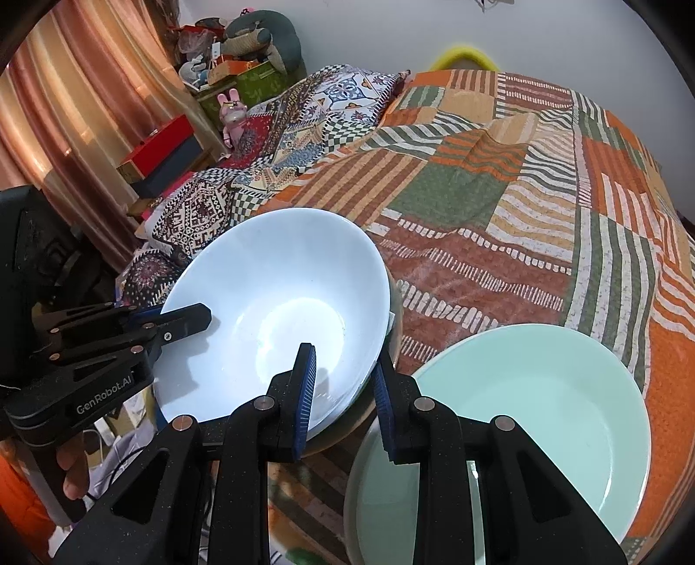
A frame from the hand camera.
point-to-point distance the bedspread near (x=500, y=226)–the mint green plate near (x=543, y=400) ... 15.1 cm.
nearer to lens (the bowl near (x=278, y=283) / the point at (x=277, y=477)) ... The point at (x=277, y=477).
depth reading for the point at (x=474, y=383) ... 13.1 cm.
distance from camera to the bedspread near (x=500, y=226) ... 20.3 cm.
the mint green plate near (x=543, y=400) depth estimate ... 11.4 cm.
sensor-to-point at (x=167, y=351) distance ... 14.2 cm.
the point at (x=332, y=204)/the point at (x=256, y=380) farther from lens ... The point at (x=332, y=204).
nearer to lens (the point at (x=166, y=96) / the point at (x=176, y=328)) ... The point at (x=176, y=328).
